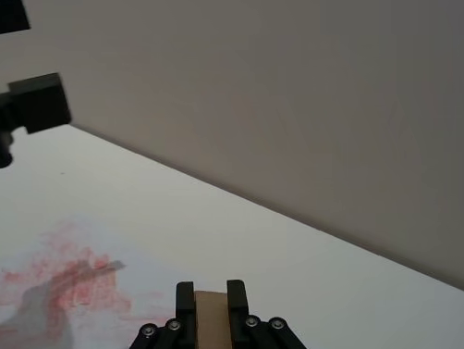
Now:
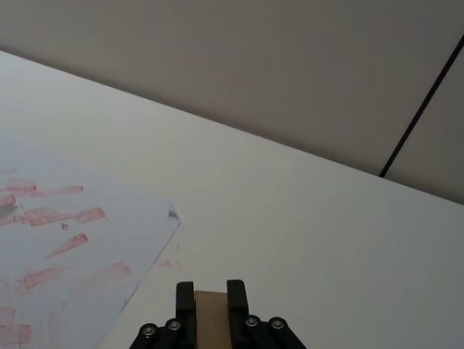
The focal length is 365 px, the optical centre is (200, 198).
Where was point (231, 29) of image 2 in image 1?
[392, 163]
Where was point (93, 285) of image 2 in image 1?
out of view
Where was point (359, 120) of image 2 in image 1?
out of view
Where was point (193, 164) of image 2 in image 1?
[340, 302]
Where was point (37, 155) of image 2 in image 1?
[175, 277]
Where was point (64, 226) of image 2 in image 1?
out of view
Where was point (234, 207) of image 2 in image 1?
out of view
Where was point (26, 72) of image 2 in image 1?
[159, 178]
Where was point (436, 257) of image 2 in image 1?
out of view
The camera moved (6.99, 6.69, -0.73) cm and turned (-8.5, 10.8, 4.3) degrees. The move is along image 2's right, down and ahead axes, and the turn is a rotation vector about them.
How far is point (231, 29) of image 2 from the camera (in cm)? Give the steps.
Match in image 1: (392, 163)
Lens distortion: small
With the camera's turn undone = (392, 163) rotated by (8.5, -10.8, -4.3) degrees = (310, 101)
Disparity in x = 310 - 231 = 79 px
Pixels from centre = 310 - 200 = 110 px
Depth = (focal length * move right - pixels from centre * move ahead) / disparity = (365 * 6.99 - 110 * (-0.73)) / 79 = (2551.35 - (-80.3)) / 79 = 2631.65 / 79 = 33.3 cm
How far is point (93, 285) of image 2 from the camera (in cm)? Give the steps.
Match in image 1: out of view, so can't triangulate
Estimated depth ~ 25.5 cm
